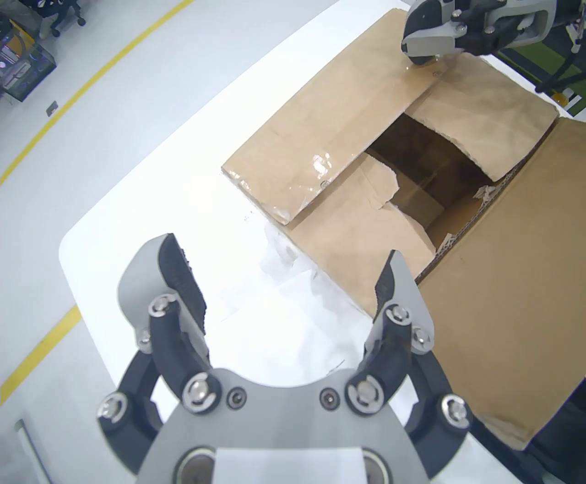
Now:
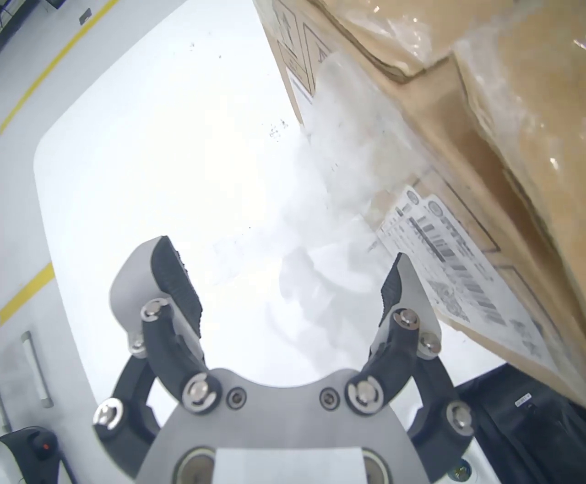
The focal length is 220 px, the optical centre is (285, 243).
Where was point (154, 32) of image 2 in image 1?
[152, 157]
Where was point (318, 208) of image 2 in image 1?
[280, 259]
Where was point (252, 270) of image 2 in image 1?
[247, 304]
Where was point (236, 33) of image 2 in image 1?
[212, 158]
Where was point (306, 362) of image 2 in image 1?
[291, 355]
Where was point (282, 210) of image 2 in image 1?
[259, 264]
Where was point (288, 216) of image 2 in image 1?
[264, 267]
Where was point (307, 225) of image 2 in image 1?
[276, 270]
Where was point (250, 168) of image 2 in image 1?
[235, 241]
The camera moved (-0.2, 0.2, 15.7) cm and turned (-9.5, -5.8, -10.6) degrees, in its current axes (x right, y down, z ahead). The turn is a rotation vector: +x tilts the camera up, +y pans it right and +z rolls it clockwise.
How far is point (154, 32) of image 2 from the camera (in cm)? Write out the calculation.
Same point in image 1: (152, 157)
Lens distortion: too large to triangulate
Estimated depth ≈ 30.4 cm
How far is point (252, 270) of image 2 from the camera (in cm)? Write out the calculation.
Same point in image 1: (247, 304)
Lens distortion: small
Without the rotation = (247, 304) rotated by (9.5, 5.8, 10.6) degrees = (264, 260)
Disparity in x = 264 − 252 = 12 px
Pixels from centre = 264 − 285 = -21 px
Depth = (focal length × move right − pixels from centre × move ahead) ÷ disparity = (220 × (-0.2) − (-21) × 15.7) ÷ 12 = (-44 − (-329.7)) ÷ 12 = 285.7 ÷ 12 = 23.8 cm
